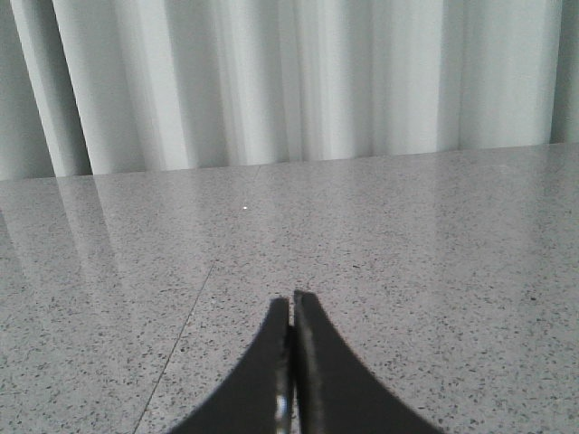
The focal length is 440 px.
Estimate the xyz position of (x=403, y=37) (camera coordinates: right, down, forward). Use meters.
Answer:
(0.168, -0.242, 0.643)

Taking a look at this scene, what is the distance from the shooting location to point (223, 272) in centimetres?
37.2

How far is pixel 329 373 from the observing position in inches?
3.02

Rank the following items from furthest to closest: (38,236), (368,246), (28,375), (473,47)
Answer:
1. (473,47)
2. (38,236)
3. (368,246)
4. (28,375)

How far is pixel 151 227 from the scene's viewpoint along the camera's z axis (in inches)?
19.12

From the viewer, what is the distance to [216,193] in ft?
1.915

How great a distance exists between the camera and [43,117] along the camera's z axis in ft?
2.286

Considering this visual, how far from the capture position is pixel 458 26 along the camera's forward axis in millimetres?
634

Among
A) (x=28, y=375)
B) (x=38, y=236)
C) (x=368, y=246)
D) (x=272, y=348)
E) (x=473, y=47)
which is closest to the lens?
(x=272, y=348)

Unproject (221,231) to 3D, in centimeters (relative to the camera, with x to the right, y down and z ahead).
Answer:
(-6.8, 2.5, 46.1)

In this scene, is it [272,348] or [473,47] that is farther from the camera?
[473,47]

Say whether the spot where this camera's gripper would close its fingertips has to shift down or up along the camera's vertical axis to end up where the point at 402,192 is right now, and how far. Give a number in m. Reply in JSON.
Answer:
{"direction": "up", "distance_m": 0.049}

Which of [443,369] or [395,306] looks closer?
[443,369]

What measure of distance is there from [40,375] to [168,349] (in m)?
0.075

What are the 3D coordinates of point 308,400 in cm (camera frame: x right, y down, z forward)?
(0.4, 3.2, 7.3)

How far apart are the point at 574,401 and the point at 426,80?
1.696 feet

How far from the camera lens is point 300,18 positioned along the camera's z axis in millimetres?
641

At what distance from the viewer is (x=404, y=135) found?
69.1 centimetres

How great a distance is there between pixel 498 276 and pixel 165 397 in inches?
9.68

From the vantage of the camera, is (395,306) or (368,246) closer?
(395,306)

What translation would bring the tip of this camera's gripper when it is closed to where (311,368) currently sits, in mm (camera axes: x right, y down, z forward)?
(1, -3, -37)

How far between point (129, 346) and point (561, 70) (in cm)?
68.5

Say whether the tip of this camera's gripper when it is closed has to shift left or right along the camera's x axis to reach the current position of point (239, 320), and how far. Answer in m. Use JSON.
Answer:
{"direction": "left", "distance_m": 0.035}

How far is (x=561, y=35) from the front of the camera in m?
0.638

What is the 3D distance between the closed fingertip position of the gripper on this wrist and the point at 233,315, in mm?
205

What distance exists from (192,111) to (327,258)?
40.3 cm

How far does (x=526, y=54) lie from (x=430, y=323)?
52.0cm
